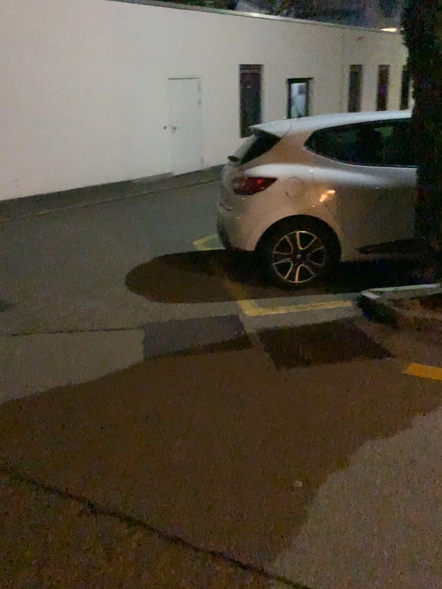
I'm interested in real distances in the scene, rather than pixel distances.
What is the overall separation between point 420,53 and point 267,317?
1963mm

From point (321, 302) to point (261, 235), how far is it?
731 millimetres

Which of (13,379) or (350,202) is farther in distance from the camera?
(350,202)

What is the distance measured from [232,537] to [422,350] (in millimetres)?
1940

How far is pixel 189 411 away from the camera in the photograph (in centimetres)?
293

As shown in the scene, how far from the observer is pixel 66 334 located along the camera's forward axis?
4.06 m

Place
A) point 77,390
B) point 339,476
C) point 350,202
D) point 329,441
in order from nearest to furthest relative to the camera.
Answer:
point 339,476 → point 329,441 → point 77,390 → point 350,202

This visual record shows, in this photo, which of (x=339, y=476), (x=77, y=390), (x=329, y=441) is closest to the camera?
(x=339, y=476)

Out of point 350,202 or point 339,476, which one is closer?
point 339,476

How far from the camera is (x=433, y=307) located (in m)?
3.89

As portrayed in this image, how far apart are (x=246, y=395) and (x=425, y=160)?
183 centimetres

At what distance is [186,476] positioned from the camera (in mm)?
2409

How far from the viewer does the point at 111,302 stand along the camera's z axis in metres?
4.68

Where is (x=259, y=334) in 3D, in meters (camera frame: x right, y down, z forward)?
(0.26, 0.27, 3.87)

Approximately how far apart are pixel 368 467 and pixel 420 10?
2.51 m

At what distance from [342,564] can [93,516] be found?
94cm

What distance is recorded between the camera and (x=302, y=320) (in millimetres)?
4068

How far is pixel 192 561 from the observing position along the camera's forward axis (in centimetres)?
195

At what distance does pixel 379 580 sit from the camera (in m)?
1.83

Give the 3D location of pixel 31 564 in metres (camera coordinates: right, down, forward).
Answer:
(-0.66, 0.94, 1.99)

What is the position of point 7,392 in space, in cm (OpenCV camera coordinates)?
(-122, 56, 326)

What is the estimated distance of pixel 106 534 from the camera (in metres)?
2.10
